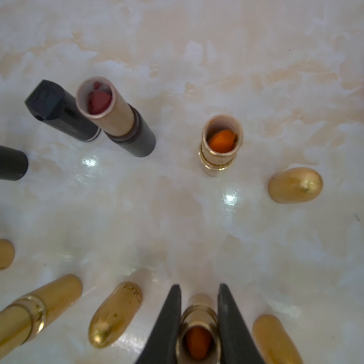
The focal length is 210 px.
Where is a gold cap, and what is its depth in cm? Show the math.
Pixel: (295, 185)
Edges: (293, 168), (297, 202)
Span in the image = sqrt((297 - 293)^2 + (202 - 168)^2) = 34 px
Physical span ≈ 1.7 cm
Distance = focal length * physical span / span in the image = 210 * 1.7 / 34 = 10.5 cm
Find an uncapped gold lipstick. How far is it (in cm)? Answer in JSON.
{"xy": [198, 338], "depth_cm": 7.3}
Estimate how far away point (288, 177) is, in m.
0.112
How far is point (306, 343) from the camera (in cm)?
12.9
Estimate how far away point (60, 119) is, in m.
0.113
